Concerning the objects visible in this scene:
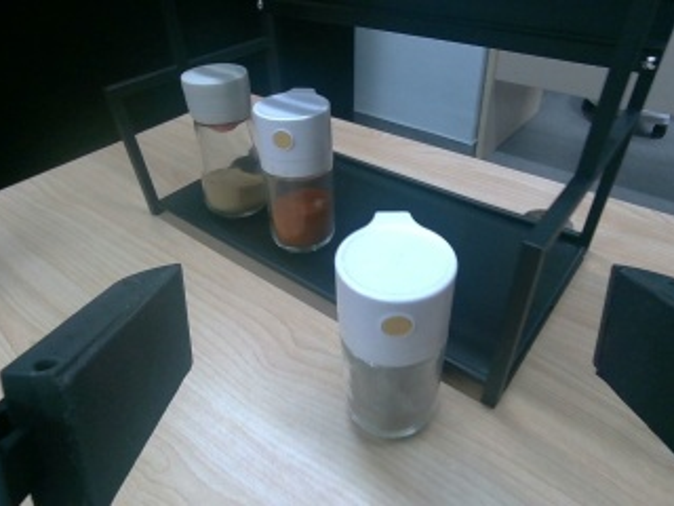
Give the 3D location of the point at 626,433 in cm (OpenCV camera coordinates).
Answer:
(18.5, 11.5, 28.4)

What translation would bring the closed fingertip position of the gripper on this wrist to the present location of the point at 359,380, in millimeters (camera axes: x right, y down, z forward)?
(0, 65, 145)

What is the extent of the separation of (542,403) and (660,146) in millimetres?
2109

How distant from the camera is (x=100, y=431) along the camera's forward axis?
66mm

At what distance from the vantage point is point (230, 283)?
0.422m

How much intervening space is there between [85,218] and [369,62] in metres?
1.617

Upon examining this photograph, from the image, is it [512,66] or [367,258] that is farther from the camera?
[512,66]

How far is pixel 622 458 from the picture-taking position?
0.272m

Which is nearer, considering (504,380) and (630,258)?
(504,380)

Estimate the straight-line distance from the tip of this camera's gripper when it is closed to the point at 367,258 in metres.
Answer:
0.112

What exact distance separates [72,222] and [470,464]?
46.8 cm

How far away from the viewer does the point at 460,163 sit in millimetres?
581

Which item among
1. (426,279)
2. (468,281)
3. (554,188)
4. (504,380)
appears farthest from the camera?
(554,188)

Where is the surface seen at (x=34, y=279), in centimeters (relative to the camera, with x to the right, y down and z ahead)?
(-28.2, 2.5, 43.6)

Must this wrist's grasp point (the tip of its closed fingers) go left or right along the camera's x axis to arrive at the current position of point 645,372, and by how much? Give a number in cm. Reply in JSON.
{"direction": "right", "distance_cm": 4.3}

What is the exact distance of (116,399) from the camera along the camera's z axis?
0.230 feet

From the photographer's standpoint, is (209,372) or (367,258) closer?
(367,258)

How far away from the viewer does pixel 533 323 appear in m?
0.335

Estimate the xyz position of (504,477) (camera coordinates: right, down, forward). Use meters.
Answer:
(0.102, 0.136, 0.273)

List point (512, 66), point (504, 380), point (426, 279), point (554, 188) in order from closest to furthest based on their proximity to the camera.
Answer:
point (426, 279)
point (504, 380)
point (554, 188)
point (512, 66)

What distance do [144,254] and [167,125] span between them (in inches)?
12.90

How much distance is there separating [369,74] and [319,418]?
1834 mm

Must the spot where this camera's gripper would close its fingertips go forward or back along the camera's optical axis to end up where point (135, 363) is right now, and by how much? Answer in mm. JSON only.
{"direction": "back", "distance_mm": 37}

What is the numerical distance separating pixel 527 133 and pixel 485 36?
183.3cm

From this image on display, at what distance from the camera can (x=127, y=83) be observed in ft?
1.426

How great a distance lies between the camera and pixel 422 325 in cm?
21.6

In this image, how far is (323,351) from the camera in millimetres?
355
